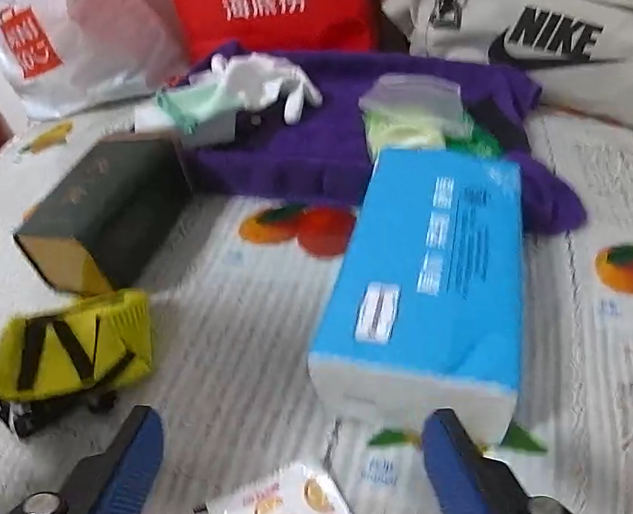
For my depth test, please say which of the towel at pixel (329, 140) and the blue tissue pack at pixel (426, 289) is the farther object. The towel.
How far away from the viewer does pixel (513, 238) sit, in m? 0.21 meters.
pixel (398, 440) or pixel (210, 361) nearer to camera Pixel (398, 440).
Which lies at a shorter distance from the camera: pixel (572, 138) or pixel (233, 464)? Pixel (233, 464).
Quick one: depth of pixel (542, 445), in m? 0.19 meters.
Is distance camera to pixel (276, 396) smaller than 0.1 meters? Return a boolean. False
Estimate, in the real 3D scene, the distance from the towel at pixel (329, 140) to the blue tissue pack at pixel (426, 289). (Unit: m) 0.23 meters.
